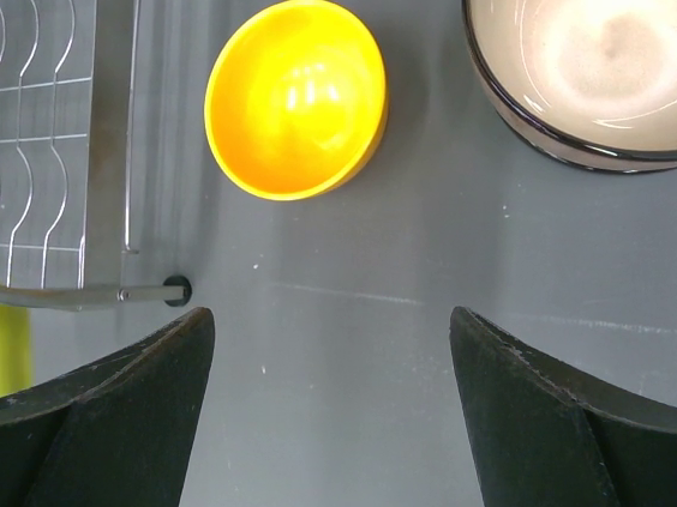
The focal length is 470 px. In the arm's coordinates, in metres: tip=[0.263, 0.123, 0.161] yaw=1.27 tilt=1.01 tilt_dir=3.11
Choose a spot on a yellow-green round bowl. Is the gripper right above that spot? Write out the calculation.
Yellow-green round bowl: pixel (297, 100)
Spot straight below the gripper: (425, 305)
Gap right in the picture ≈ -0.074 m
Gap up in the picture ≈ 0.127 m
Picture right, in the arm's axes = (cos(yaw), sin(yaw)) = (cos(1.27), sin(1.27)) = (0.296, 0.955)
Picture up, in the arm's axes = (-sin(yaw), cos(yaw)) = (-0.955, 0.296)
Move = gap right × picture right + gap up × picture up = -0.074 × (0.296, 0.955) + 0.127 × (-0.955, 0.296) = (-0.143, -0.033) m
New position = tip + move = (0.263, 0.123) + (-0.143, -0.033) = (0.120, 0.090) m
Length of the move = √((-0.143)² + (-0.033)²) = 0.147 m
Lined up (within 0.02 m)? 0.147 ≥ 0.02, so no
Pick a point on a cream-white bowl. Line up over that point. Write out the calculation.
Cream-white bowl: pixel (600, 56)
Spot straight below the gripper: (425, 305)
Gap right in the picture ≈ 0.091 m
Gap up in the picture ≈ 0.115 m
Picture right, in the arm's axes = (cos(yaw), sin(yaw)) = (cos(1.27), sin(1.27)) = (0.296, 0.955)
Picture up, in the arm's axes = (-sin(yaw), cos(yaw)) = (-0.955, 0.296)
Move = gap right × picture right + gap up × picture up = 0.091 × (0.296, 0.955) + 0.115 × (-0.955, 0.296) = (-0.083, 0.121) m
New position = tip + move = (0.263, 0.123) + (-0.083, 0.121) = (0.180, 0.244) m
Length of the move = √((-0.083)² + 0.121²) = 0.147 m
Lined up before moving (within 0.02 m)? 0.147 ≥ 0.02, so no
